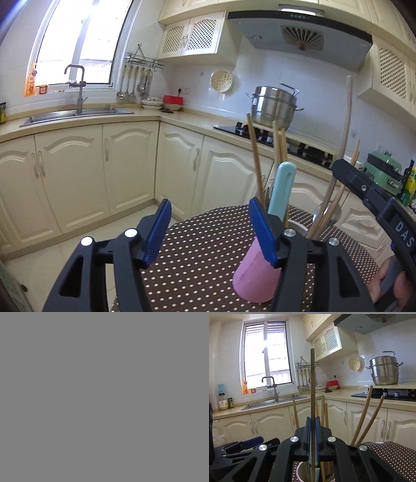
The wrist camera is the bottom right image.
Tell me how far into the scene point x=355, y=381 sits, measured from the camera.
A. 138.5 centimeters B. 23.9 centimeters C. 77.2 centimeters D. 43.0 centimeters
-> A
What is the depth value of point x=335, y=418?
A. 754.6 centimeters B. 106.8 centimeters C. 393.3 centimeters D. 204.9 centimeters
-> B
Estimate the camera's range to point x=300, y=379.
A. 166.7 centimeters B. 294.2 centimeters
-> A
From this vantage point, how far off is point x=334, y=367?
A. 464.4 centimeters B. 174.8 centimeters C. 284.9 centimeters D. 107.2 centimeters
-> B
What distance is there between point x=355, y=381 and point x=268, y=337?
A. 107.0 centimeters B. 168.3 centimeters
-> B
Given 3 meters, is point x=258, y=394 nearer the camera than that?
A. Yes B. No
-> A
